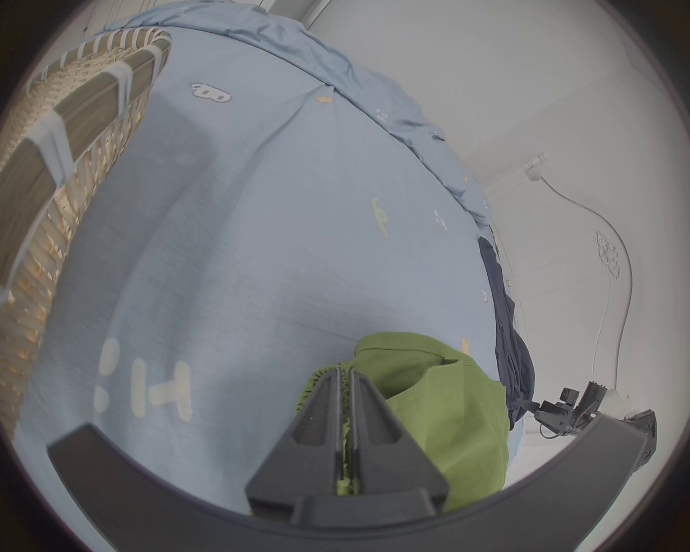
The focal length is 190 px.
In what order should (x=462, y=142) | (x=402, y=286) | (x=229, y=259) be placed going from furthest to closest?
1. (x=462, y=142)
2. (x=402, y=286)
3. (x=229, y=259)

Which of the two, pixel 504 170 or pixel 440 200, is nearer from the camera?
pixel 440 200

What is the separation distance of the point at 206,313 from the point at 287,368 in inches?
2.02

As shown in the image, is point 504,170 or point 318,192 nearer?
point 318,192

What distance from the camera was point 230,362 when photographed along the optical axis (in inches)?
3.08

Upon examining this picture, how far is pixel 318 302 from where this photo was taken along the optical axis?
0.396ft

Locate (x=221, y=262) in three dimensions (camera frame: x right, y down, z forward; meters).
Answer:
(-0.067, -0.008, 0.091)

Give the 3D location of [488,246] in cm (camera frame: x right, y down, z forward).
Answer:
(48.7, -10.2, 53.0)

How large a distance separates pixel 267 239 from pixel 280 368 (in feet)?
0.254

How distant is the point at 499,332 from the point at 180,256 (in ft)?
2.011

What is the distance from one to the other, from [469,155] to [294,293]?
1.885 metres

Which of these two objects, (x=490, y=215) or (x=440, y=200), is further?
(x=490, y=215)

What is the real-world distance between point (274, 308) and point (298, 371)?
0.038 m

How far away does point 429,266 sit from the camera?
23.6 centimetres

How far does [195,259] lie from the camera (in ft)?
0.268

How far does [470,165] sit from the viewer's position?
1.201 m

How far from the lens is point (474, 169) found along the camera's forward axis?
116.2 cm

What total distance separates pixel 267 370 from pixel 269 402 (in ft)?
0.057

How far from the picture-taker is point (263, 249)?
0.357 feet

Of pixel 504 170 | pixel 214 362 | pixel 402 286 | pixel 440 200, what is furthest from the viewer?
pixel 504 170

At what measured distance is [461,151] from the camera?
122.3 cm

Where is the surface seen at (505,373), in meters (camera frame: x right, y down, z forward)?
(0.392, 0.238, 0.334)

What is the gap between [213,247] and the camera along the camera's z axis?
9.0 centimetres
